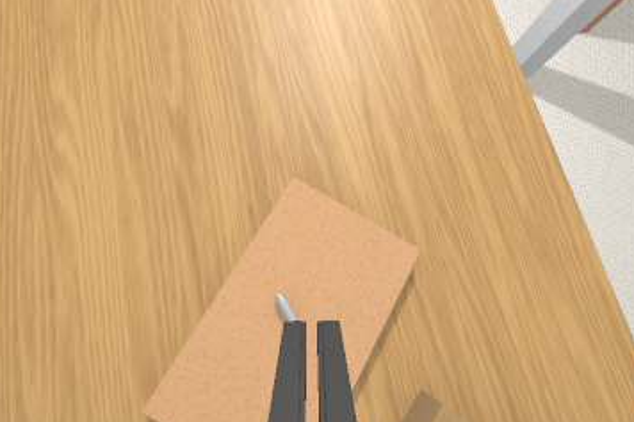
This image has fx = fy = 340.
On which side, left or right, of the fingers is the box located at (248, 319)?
It's left for the box located at (248, 319).
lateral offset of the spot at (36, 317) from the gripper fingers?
23.7 cm left or so.
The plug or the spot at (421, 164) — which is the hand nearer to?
The nearer one: the plug.
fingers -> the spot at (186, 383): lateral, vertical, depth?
Approximately 10.0 cm left, 15.5 cm down and 10.6 cm forward.
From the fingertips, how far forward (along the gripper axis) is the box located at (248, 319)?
It's 13.9 cm.
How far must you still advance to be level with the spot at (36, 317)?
Roughly 15.0 cm.
